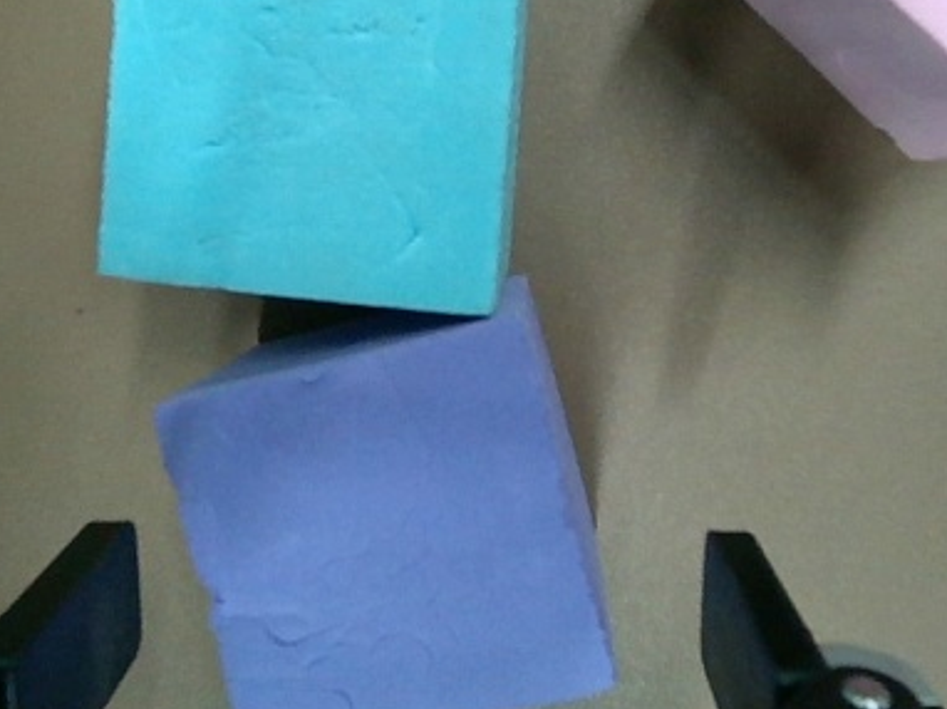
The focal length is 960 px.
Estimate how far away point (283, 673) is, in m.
0.148
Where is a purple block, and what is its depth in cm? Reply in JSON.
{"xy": [373, 472], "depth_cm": 14.6}
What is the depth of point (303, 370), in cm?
14.7
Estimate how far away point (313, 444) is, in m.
0.147
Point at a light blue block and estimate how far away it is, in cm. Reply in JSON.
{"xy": [313, 107], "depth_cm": 14.4}
